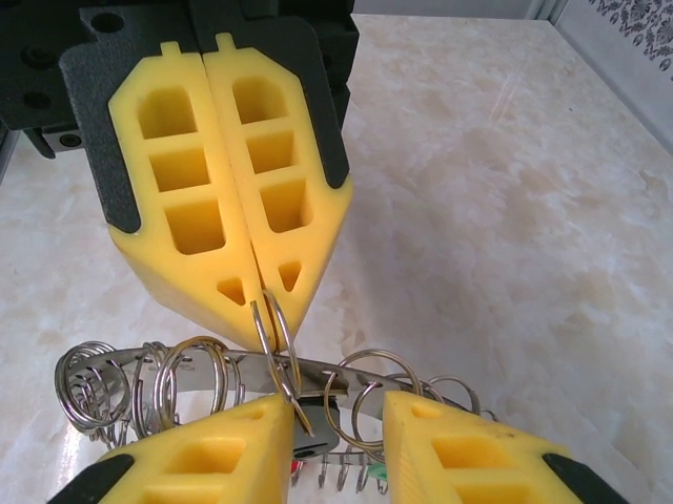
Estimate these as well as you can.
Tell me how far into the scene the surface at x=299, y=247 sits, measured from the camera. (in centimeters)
Depth: 8.8 centimeters.
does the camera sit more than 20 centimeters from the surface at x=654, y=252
Yes.
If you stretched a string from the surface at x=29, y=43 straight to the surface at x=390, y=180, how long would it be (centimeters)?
Best guess: 33.8 centimeters.
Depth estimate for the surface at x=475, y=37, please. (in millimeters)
Roughly 603 millimeters.
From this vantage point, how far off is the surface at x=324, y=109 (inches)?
About 3.7 inches from the camera.
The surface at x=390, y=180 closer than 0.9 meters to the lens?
Yes.
